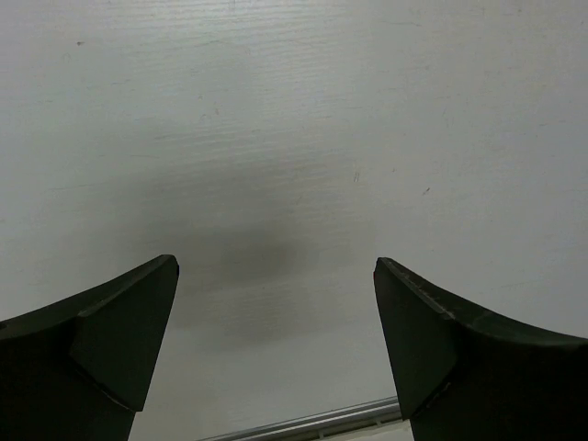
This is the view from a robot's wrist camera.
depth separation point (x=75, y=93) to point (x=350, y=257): 2.6 inches
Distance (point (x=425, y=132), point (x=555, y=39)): 3.8 inches
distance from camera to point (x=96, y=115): 7.6 inches
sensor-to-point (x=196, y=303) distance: 9.6 inches
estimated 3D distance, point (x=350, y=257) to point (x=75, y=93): 7.5 inches
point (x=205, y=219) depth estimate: 8.8 inches
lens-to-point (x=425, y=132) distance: 9.0 inches
